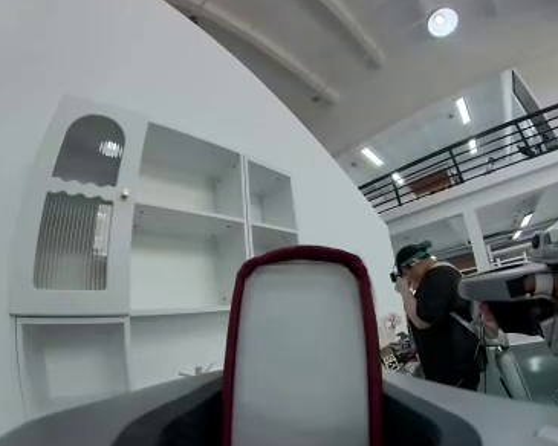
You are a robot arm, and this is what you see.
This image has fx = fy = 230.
> Depth to the point at (471, 188), please.
A) 3.07m
B) 0.83m
C) 1.59m
A) 3.07m
> Range to the point at (141, 144)?
A) 0.37m
B) 0.67m
C) 0.20m
B) 0.67m
> Tell me the distance between the camera and the point at (349, 330).
A) 0.08m
B) 0.11m
C) 0.04m
D) 0.05m
A) 0.08m
